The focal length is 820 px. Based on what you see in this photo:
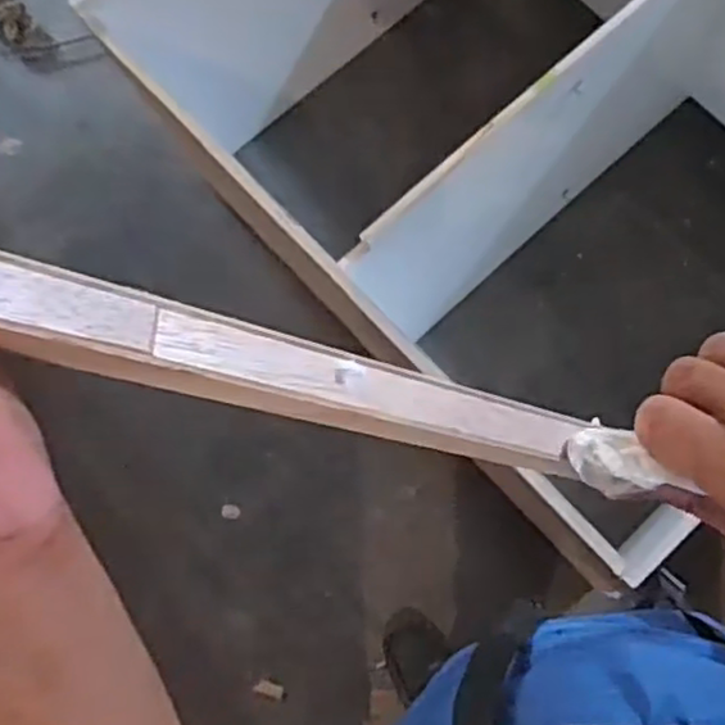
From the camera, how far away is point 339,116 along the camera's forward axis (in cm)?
163.8

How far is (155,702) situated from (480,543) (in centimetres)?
112.3

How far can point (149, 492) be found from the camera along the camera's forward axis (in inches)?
56.28

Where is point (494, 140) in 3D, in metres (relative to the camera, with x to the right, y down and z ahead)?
(0.184, -0.302, 1.105)

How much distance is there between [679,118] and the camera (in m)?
1.464

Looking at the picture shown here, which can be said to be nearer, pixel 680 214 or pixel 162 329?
pixel 162 329

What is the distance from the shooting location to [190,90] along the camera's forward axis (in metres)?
1.303

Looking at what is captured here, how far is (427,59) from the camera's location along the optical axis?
1.631m

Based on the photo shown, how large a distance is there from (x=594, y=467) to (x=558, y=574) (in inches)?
41.99

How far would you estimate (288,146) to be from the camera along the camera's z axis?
1623 mm

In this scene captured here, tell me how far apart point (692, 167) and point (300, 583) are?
1008mm

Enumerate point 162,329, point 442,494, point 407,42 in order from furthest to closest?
point 407,42
point 442,494
point 162,329

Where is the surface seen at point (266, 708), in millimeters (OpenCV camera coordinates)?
(-141, 547, 1348)

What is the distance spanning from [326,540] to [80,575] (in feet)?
3.944

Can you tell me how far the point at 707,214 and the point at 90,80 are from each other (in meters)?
1.183

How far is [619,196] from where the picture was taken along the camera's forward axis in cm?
146.9

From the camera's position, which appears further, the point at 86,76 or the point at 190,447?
the point at 86,76

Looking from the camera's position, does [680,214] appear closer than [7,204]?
Yes

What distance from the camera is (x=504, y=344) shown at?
4.953 feet

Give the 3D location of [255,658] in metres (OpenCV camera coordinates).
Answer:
(-0.160, 0.476, 1.374)

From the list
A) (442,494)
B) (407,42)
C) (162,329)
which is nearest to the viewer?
(162,329)

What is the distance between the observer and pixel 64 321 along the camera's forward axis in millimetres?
214

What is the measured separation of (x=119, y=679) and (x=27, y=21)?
1.749m
